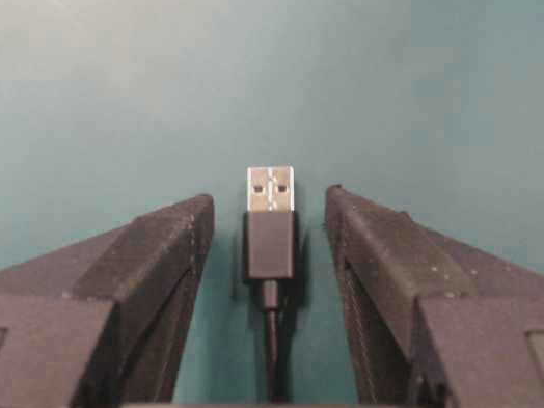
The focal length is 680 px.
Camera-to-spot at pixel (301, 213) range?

Maybe 0.164 meters.

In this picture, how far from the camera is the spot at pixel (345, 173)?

0.164 meters, roughly.

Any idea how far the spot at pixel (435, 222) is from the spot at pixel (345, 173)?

Around 0.024 meters.

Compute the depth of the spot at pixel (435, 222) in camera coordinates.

0.157 meters from the camera.

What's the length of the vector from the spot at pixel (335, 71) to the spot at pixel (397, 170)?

About 0.033 meters apart.

